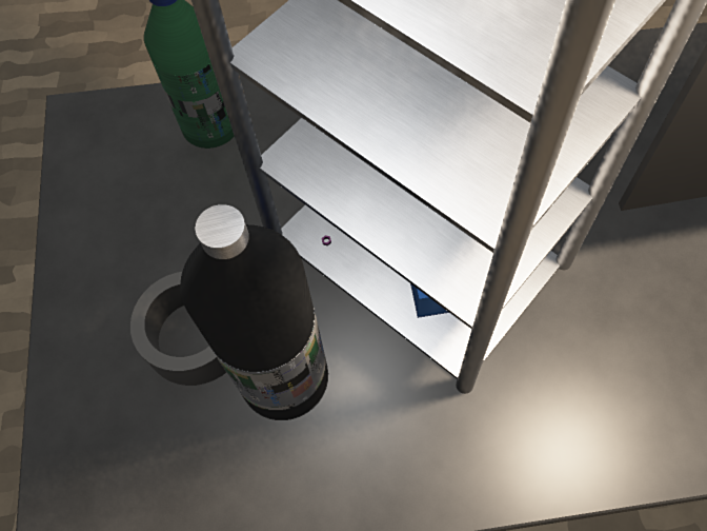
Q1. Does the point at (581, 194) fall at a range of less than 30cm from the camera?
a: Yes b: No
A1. b

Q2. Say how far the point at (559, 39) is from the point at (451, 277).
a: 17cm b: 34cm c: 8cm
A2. b

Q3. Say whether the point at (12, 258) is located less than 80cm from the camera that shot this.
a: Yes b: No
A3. b

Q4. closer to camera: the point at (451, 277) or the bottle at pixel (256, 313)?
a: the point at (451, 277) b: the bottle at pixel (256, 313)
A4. b

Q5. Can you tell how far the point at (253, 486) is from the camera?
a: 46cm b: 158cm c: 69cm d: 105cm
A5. c

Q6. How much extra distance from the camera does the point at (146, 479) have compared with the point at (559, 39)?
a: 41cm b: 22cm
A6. a

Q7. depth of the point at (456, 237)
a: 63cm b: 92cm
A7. a

